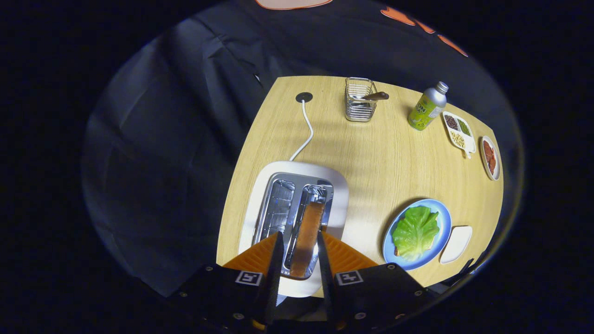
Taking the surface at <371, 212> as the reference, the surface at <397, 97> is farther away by 6 centimetres.
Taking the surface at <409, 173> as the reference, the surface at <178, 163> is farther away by 16 centimetres.
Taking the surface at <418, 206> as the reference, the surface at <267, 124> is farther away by 18 centimetres.
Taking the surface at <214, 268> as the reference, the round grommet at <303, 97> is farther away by 38 centimetres.
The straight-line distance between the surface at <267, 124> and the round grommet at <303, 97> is 16 centimetres.
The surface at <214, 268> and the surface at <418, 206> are 38 centimetres apart.
